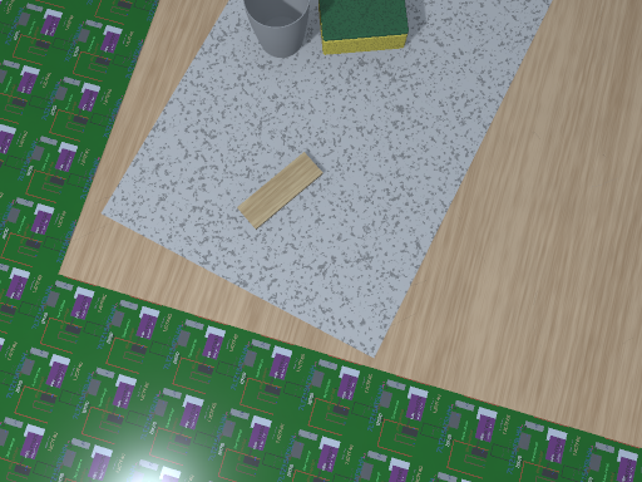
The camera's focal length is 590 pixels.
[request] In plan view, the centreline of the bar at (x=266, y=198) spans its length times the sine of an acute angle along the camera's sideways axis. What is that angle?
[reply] approximately 50 degrees
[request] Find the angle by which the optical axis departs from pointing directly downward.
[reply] approximately 10 degrees
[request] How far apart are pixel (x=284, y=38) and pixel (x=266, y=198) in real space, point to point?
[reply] approximately 18 cm
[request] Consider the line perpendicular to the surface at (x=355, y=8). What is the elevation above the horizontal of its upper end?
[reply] approximately 90 degrees
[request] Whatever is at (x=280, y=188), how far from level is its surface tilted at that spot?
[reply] approximately 0 degrees
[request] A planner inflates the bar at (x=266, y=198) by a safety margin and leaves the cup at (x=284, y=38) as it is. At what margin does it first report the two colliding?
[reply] approximately 12 cm
